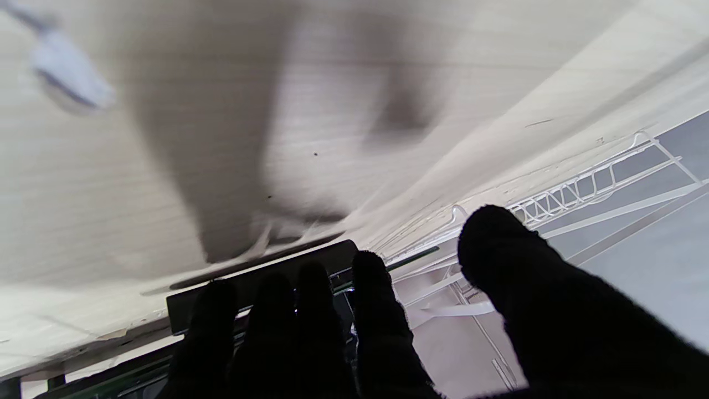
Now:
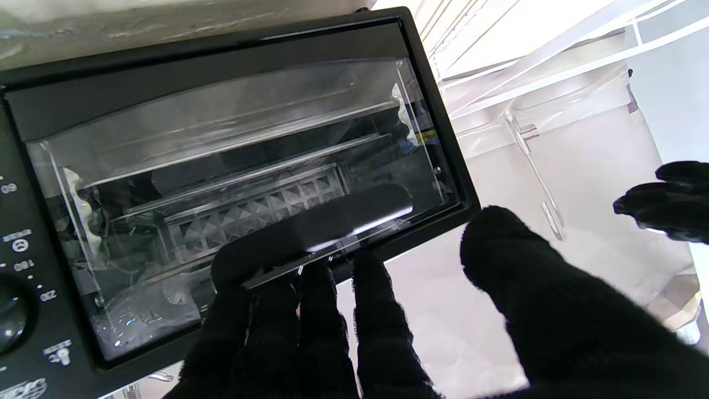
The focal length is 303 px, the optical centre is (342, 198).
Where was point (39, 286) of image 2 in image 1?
out of view
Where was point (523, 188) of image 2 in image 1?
[475, 346]
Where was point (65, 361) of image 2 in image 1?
out of view
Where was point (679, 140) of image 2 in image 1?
hidden
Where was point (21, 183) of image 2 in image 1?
out of view
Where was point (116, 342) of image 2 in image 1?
out of view
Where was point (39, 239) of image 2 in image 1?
out of view
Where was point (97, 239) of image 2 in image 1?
out of view
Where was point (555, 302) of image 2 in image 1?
on the gripper
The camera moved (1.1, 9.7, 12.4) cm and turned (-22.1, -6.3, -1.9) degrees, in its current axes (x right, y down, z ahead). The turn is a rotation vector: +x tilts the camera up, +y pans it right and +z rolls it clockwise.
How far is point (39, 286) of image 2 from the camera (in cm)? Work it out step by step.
Same point in image 1: out of view, so can't triangulate
Depth ~ 14.4 cm
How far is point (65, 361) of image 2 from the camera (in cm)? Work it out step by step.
Same point in image 1: out of view, so can't triangulate
Depth ~ 14.2 cm
